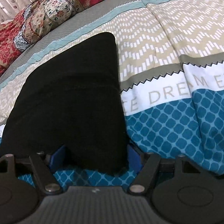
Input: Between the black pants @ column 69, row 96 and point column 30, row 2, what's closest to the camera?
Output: black pants @ column 69, row 96
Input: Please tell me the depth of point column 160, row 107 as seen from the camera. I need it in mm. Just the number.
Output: 154
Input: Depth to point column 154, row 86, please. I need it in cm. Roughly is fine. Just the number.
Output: 17
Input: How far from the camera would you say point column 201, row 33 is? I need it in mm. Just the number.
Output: 180
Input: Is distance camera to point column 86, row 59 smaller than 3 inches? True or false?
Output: false
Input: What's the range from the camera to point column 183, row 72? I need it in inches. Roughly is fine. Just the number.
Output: 6
